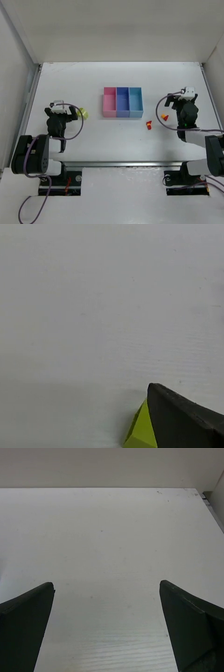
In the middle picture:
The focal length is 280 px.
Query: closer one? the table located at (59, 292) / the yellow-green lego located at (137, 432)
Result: The yellow-green lego sits closer.
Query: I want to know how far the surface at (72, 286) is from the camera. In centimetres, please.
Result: It's about 30.2 cm away.
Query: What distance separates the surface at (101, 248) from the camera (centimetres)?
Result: 34.9 cm or so.
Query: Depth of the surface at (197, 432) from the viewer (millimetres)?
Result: Its depth is about 92 mm.
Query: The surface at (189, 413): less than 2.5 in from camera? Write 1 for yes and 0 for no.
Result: 0
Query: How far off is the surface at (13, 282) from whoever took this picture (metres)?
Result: 0.291 m.
